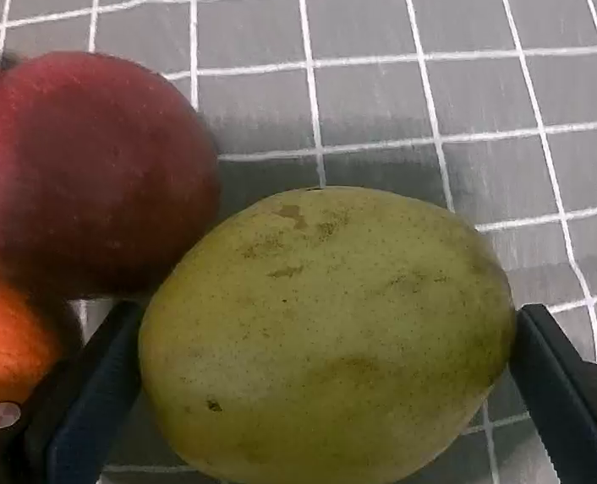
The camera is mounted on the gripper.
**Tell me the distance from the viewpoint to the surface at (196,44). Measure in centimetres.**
17.4

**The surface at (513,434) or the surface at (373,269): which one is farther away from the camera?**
surface at (513,434)

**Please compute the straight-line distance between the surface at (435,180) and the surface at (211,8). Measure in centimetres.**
10.2

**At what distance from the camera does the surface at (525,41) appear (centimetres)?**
17.5

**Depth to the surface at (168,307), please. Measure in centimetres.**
9.7

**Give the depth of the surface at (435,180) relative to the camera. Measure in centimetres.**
16.6

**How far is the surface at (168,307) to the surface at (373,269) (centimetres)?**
3.9

